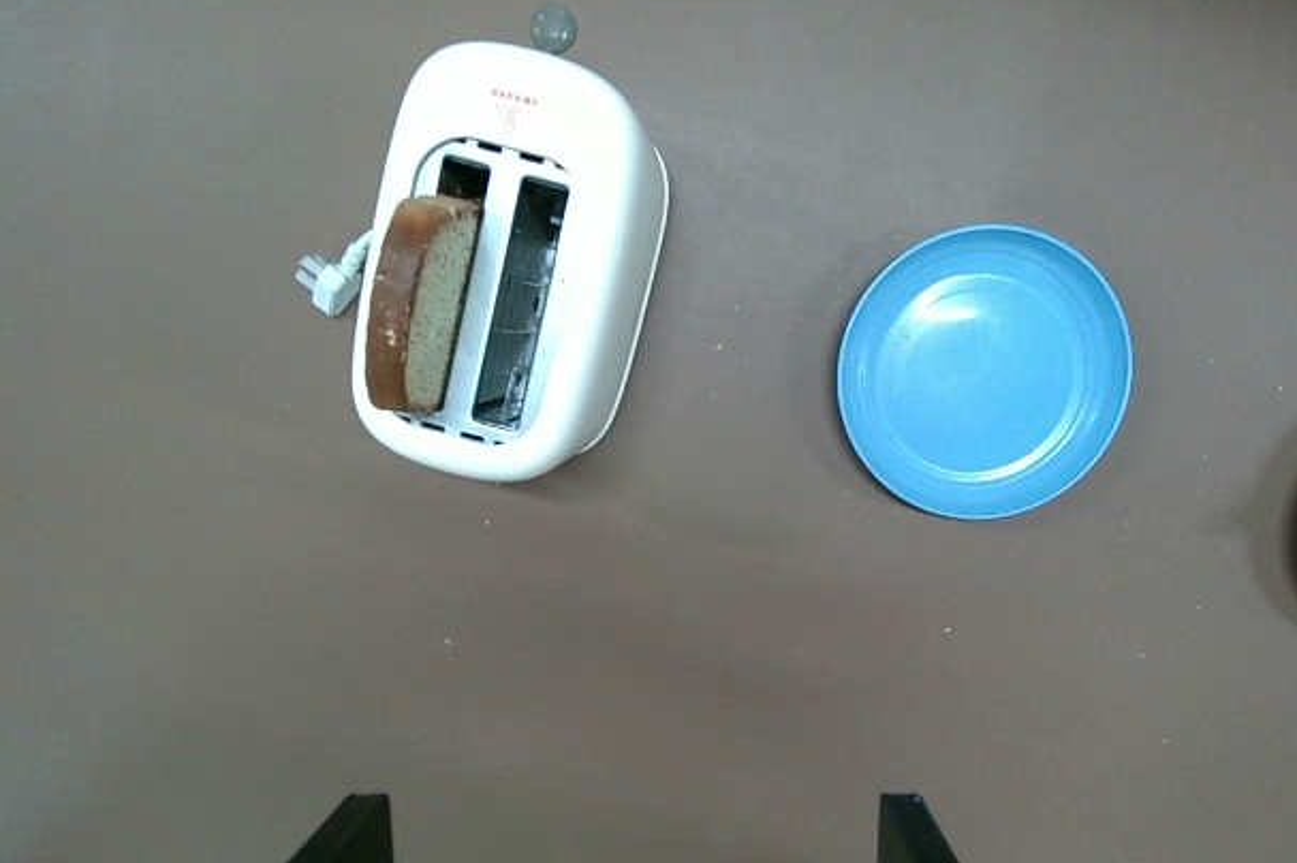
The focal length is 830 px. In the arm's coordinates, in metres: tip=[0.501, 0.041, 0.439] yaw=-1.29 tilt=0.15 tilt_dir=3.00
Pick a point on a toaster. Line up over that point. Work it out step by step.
Toaster: pixel (509, 127)
Where the gripper would land: (713, 448)
Gap right in the image ≈ -0.091 m
Gap up in the image ≈ 0.189 m
Image right, in the arm's axes = (cos(yaw), sin(yaw)) = (cos(-1.29), sin(-1.29)) = (0.277, -0.961)
Image up, in the arm's axes = (-sin(yaw), cos(yaw)) = (0.961, 0.277)
Move = gap right × image right + gap up × image up = -0.091 × (0.277, -0.961) + 0.189 × (0.961, 0.277) = (0.156, 0.140) m
New position = tip + move = (0.501, 0.041) + (0.156, 0.140) = (0.657, 0.181) m
Length of the move = √(0.156² + 0.140²) = 0.210 m
Lined up before the move (within 0.02 m)? 0.210 ≥ 0.02, so no
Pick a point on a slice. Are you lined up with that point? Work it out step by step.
Slice: pixel (434, 231)
Where the gripper would land: (713, 448)
Gap right in the image ≈ -0.114 m
Gap up in the image ≈ 0.135 m
Image right, in the arm's axes = (cos(yaw), sin(yaw)) = (cos(-1.29), sin(-1.29)) = (0.277, -0.961)
Image up, in the arm's axes = (-sin(yaw), cos(yaw)) = (0.961, 0.277)
Move = gap right × image right + gap up × image up = -0.114 × (0.277, -0.961) + 0.135 × (0.961, 0.277) = (0.098, 0.147) m
New position = tip + move = (0.501, 0.041) + (0.098, 0.147) = (0.599, 0.188) m
Length of the move = √(0.098² + 0.147²) = 0.177 m
Lined up (within 0.02 m)? 0.177 ≥ 0.02, so no
